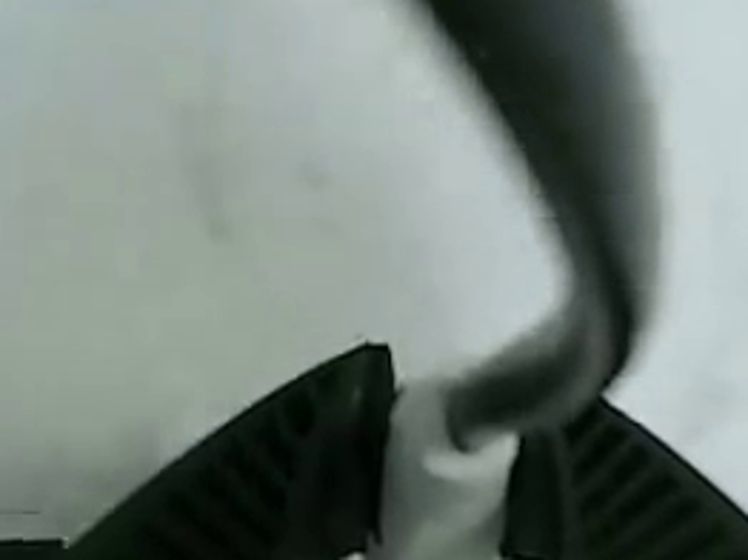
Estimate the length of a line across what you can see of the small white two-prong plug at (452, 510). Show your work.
Actual size ≈ 1.2 cm
Edges: (381, 503), (503, 515)
Size in pixels = √((503 − 381)² + (515 − 503)²) = 123 px
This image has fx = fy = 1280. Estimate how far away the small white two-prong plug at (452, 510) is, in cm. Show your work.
Distance = focal length × actual size / size in pixels = 1280 × 1.2 / 123 = 12.5 cm
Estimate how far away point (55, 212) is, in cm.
18.0
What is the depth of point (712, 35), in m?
0.190
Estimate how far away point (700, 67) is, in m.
0.188
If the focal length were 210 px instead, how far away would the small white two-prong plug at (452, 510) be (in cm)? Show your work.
Distance = focal length × actual size / size in pixels = 210 × 1.2 / 123 = 2.0 cm
